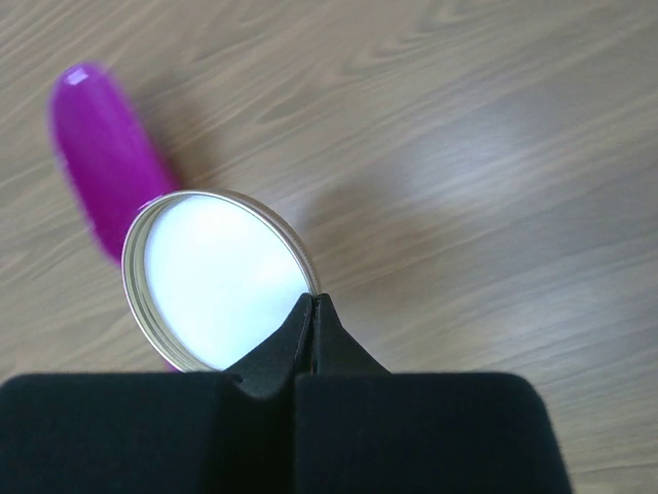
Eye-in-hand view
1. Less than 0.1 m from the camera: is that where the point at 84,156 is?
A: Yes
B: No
B
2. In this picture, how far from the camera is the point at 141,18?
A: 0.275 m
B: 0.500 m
A
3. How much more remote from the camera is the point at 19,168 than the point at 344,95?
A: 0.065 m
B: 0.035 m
A
